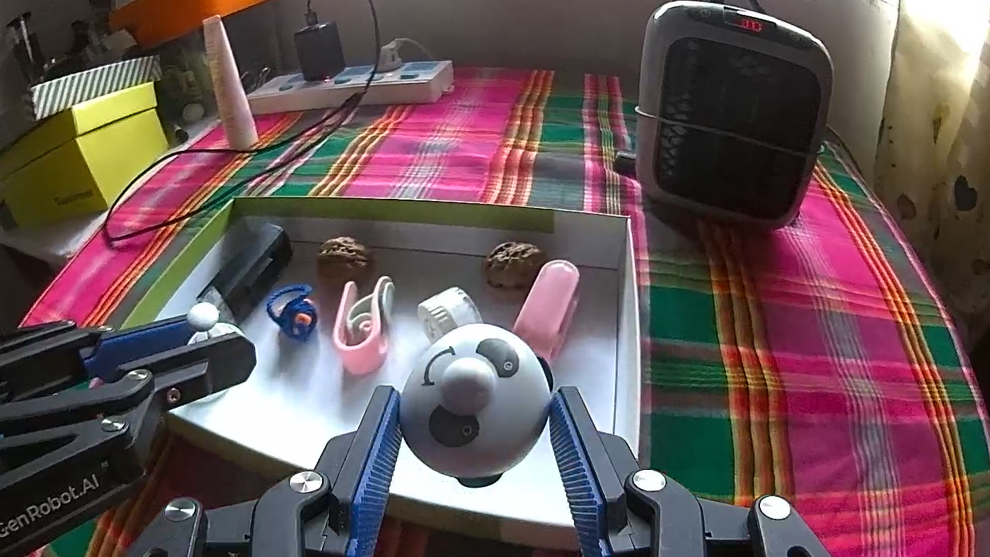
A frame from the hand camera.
If a person carried the yellow box at (111,151) to the white panda-faced ball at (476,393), would they be moving it farther from the camera or closer to the camera?
[A] closer [B] farther

[A]

From the camera's point of view, does the white panda-faced ball need to move closer or farther to get to the small heater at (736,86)?
[A] farther [B] closer

[A]

hey, quick one: if someone slid the small heater over to the power strip, would it be getting closer to the camera or farther from it?
[A] farther [B] closer

[A]

Pick down or up: on screen, which way is the white panda-faced ball from the small heater?
[A] down [B] up

[A]

Compared to the white panda-faced ball, is the power strip down or up on screen?
[A] down [B] up

[B]

I need the white panda-faced ball at the small heater. Do I move it left or right in the picture?
[A] right [B] left

[A]

